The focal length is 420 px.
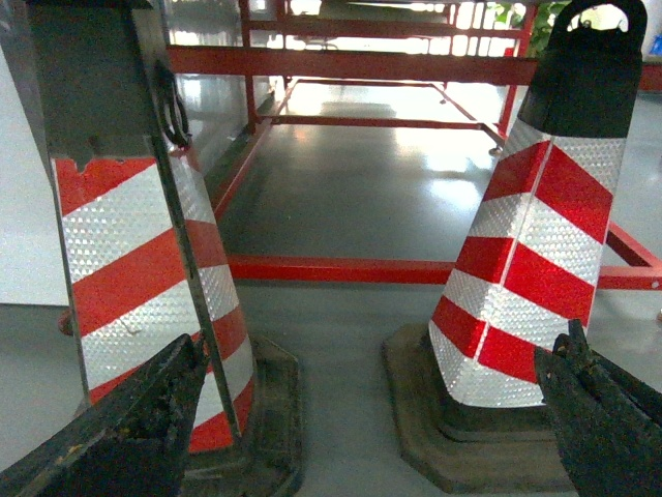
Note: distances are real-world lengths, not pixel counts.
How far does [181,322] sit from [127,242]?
0.341ft

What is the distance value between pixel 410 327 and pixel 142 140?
2.184 feet

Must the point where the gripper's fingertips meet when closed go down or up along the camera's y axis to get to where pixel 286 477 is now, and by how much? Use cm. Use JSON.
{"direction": "down", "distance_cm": 28.5}

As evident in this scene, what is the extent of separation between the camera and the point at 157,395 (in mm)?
81

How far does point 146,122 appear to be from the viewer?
38.4cm

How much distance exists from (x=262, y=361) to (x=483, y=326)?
39.2cm

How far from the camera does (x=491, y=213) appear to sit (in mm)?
586

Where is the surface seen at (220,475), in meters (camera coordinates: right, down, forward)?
(-0.162, 0.295, 0.568)

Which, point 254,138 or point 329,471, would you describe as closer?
point 329,471

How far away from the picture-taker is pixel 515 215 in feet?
1.75

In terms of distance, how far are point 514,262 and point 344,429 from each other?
1.298 ft

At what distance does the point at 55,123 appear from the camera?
37.6 centimetres

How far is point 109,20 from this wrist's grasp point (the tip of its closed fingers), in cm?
39.0

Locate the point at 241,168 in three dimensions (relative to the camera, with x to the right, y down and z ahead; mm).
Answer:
(-337, -312, 1428)

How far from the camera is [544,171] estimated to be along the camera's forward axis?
49.9 cm

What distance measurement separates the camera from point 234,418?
1.805ft

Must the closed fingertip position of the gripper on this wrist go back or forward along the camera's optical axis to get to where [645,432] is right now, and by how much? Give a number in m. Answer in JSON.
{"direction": "back", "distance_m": 0.029}

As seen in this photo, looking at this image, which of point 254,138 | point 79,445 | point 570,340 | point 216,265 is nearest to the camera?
point 79,445

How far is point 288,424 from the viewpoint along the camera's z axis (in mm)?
654

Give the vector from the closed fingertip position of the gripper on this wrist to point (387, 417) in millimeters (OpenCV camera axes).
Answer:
(74, 255, 632)

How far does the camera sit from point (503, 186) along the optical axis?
0.56m

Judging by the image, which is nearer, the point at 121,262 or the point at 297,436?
the point at 121,262

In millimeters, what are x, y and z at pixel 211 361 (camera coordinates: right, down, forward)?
(-154, 123, 500)

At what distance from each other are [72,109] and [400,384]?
2.099 ft

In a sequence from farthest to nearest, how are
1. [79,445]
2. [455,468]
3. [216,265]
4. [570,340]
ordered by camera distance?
[455,468] → [216,265] → [570,340] → [79,445]

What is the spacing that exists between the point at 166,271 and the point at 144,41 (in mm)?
219

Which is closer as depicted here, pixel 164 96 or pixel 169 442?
pixel 169 442
